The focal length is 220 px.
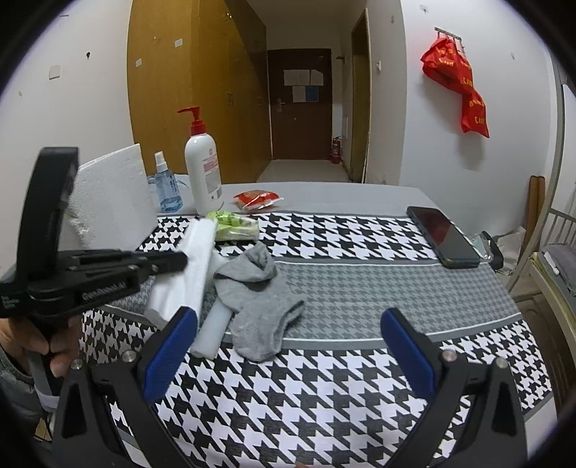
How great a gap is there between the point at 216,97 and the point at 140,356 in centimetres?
187.3

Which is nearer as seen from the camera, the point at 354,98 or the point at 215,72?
the point at 215,72

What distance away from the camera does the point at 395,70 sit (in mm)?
926

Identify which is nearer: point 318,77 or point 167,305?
point 167,305

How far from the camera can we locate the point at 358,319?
0.195 meters

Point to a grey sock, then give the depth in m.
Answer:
(257, 298), 0.218 m

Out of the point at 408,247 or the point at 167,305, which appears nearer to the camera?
the point at 167,305

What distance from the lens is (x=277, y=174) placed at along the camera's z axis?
10.032 feet

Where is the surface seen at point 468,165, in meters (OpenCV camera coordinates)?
(1.186, -0.525, 1.014)

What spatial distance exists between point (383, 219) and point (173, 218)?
1.289 feet

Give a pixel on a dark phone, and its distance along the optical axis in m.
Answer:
(444, 235), 0.286 m

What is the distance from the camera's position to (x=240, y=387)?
145 millimetres

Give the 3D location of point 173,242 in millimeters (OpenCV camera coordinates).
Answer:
(-184, -3, 319)

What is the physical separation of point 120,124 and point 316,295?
1755mm

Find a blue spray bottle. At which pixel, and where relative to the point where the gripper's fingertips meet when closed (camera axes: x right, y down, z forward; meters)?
(165, 186), offset (-0.253, -0.156, 0.261)

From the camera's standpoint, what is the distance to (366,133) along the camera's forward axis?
2351 millimetres

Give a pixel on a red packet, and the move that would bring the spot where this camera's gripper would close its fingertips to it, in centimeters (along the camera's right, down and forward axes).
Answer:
(257, 198), offset (-5.5, -11.7, 24.6)

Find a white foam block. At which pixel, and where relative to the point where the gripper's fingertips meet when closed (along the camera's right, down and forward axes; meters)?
(111,201), offset (-0.258, -0.100, 0.110)

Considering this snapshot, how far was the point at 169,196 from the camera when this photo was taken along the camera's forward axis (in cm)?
40.4

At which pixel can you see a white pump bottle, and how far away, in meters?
(203,169), 0.339 meters

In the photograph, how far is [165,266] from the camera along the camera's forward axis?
16.6cm

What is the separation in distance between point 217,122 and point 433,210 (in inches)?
66.88

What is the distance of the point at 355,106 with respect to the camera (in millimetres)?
2195
